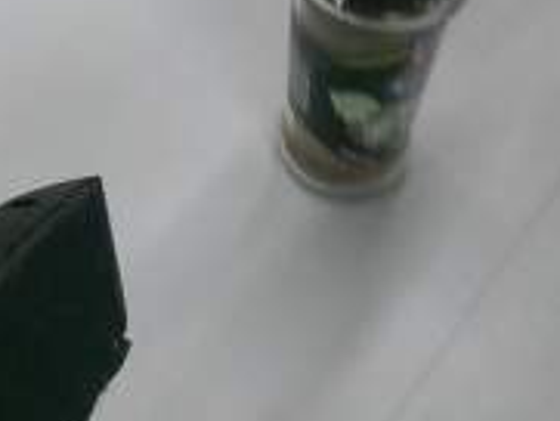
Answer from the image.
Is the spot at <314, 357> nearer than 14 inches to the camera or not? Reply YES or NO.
YES
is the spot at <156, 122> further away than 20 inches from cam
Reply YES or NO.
NO
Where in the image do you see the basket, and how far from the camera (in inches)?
I don't see any basket in this image.
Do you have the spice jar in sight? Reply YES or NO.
YES
